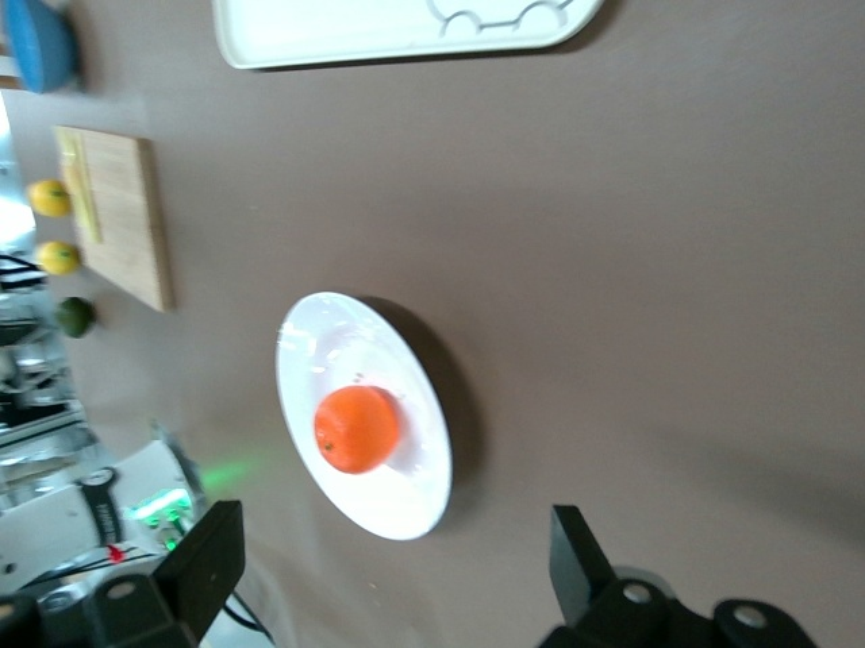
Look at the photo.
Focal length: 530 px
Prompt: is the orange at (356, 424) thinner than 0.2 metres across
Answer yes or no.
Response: yes

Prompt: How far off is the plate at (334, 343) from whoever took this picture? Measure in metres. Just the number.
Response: 0.48

